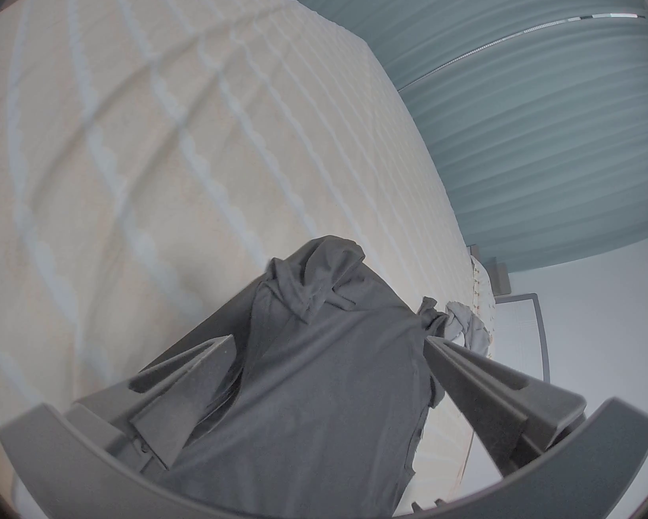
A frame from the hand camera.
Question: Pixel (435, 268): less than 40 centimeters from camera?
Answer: No

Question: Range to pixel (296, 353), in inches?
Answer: 7.5 inches

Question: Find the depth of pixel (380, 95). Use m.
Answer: 0.574 meters

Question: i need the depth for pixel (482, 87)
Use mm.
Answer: 753 millimeters

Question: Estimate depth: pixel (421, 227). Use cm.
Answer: 53.0 centimeters

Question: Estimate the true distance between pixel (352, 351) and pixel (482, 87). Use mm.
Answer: 1507 millimeters

